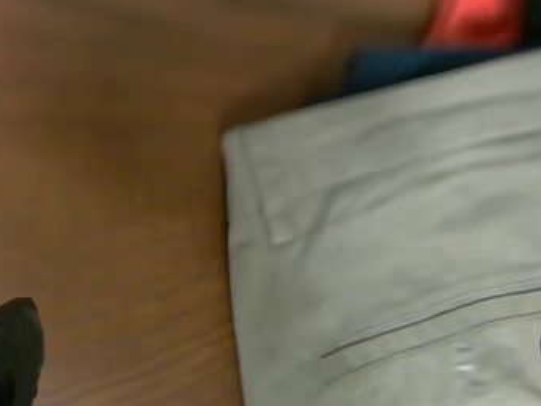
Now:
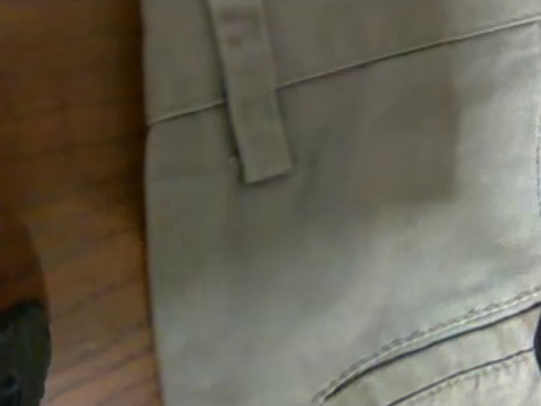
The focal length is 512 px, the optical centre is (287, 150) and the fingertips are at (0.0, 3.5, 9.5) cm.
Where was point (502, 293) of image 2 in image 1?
[418, 306]
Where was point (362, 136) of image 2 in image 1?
[335, 225]
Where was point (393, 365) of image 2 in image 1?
[357, 345]
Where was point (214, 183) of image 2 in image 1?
[259, 248]
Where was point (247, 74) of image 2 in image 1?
[272, 199]
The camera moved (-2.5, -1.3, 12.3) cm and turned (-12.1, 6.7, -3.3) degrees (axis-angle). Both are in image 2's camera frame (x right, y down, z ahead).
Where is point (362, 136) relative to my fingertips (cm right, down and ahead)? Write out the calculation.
Same point in image 1: (335, 225)
Lens distortion: small
Corrected for the turn = (335, 225) rotated by (12.1, -6.7, 3.3) degrees = (273, 117)
Shift in x = 273 - 362 = -89 px
Pixels from centre = 273 - 287 = -14 px
Depth = (focal length * move right - pixels from centre * move ahead) / shift = (512 * (-2.5) - (-14) * 12.3) / (-89) = (-1280 - (-172.2)) / (-89) = -1107.8 / (-89) = 12.4 cm
Right of the camera = (x - centre x) * depth / focal length = (362 - 287) * 12.4 / 512 = 1.8 cm
Down from the camera = (y - centre y) * depth / focal length = (136 - 150) * 12.4 / 512 = -0.3 cm
Offset = (right, down, depth) - fingertips = (1.8, -0.3, 12.4) - (0.0, 3.5, 9.5) = (1.8, -3.8, 2.9) cm
Between the fingers? no
